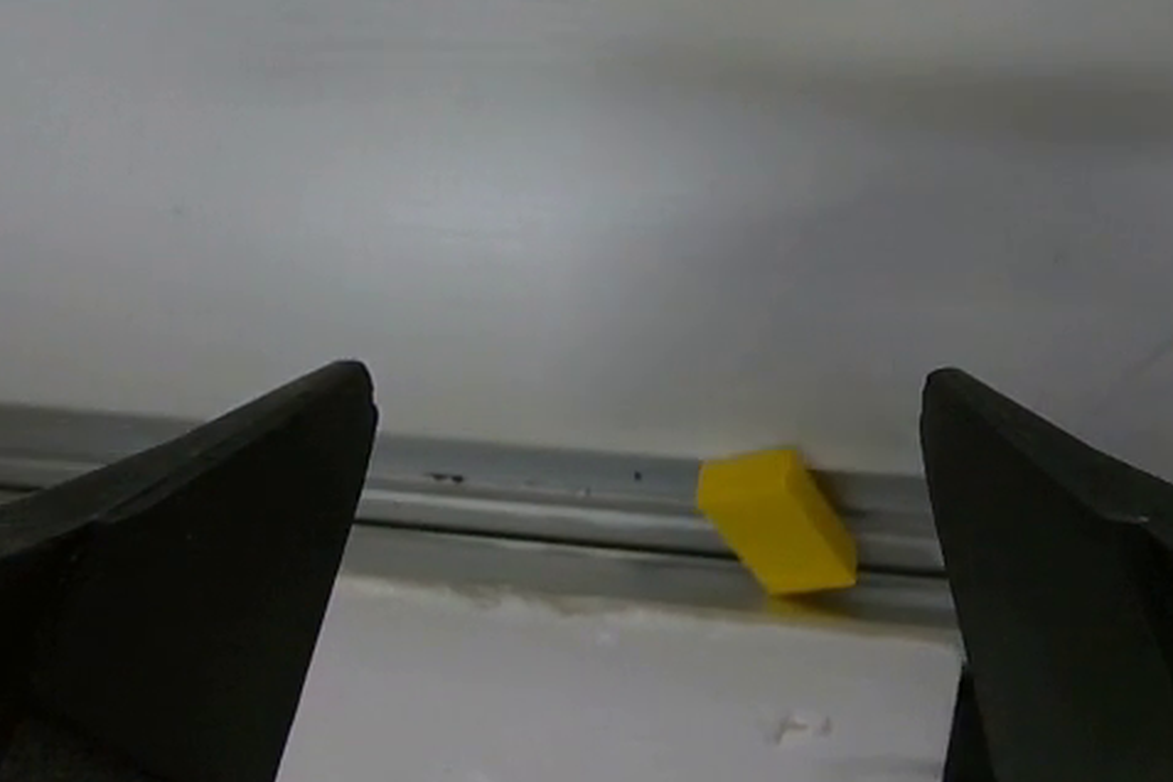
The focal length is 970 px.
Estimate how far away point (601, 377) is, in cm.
23.7
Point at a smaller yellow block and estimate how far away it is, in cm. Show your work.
Position in the image: (766, 505)
Edge pixels: (733, 552), (822, 495)
Size in the image = sqrt((822 - 733)**2 + (552 - 495)**2) = 106 px
Actual size ~ 2.7 cm
Depth = focal length * actual size / size in the image = 970 * 2.7 / 106 = 24.7 cm
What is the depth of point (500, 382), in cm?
24.2
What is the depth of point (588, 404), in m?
0.24
